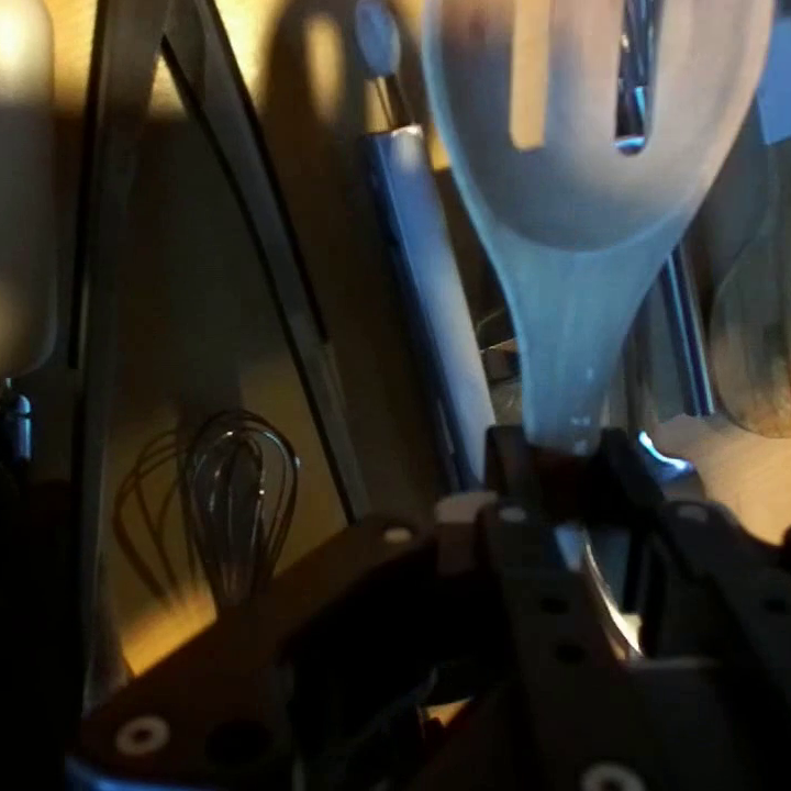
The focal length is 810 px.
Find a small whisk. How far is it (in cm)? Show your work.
Location: (243, 483)
Endpoints: (187, 514), (294, 504)
Apparent size = √((294 - 187)² + (514 - 504)²) = 107 px
Actual size ≈ 3.7 cm
Distance from the camera = focal length · actual size / apparent size = 810 · 3.7 / 107 = 28.0 cm
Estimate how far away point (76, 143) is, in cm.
24.0
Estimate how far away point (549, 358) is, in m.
0.16
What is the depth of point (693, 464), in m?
0.34
